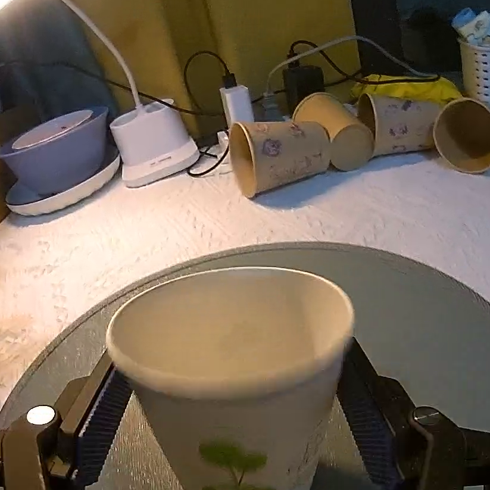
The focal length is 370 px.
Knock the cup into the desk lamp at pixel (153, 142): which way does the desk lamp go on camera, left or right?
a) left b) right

a)

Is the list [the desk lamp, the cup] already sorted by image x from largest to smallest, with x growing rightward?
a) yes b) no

b)

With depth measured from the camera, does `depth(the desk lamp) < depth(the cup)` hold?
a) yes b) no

b)

